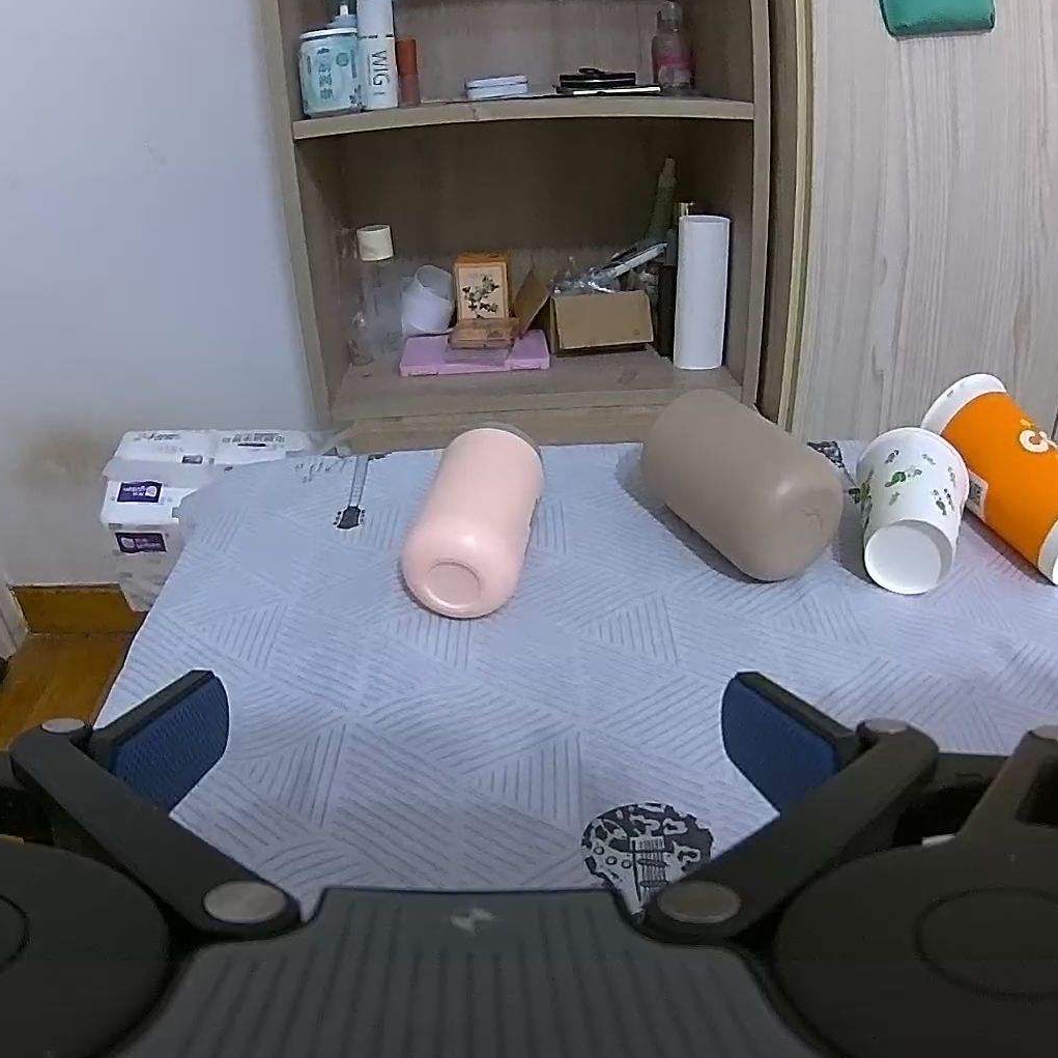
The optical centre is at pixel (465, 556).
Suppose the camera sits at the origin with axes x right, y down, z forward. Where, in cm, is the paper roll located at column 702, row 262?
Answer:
(25.6, -25.8, 78.8)
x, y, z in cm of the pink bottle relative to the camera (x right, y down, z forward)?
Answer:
(-0.1, 2.0, 35.7)
